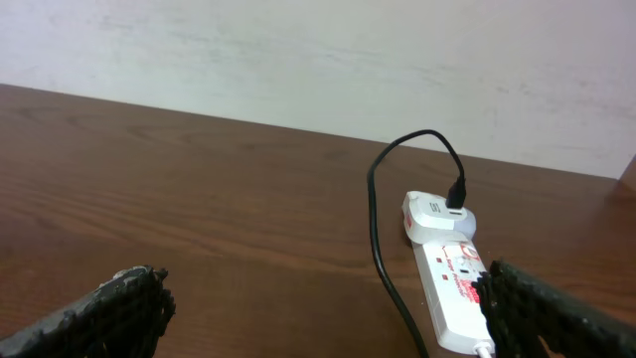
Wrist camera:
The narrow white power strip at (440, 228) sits 281 mm from the gripper's fingertips.
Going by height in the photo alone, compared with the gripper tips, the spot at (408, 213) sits higher.
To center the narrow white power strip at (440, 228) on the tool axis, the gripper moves 132 mm right and 119 mm down.
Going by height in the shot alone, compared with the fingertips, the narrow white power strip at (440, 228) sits higher.
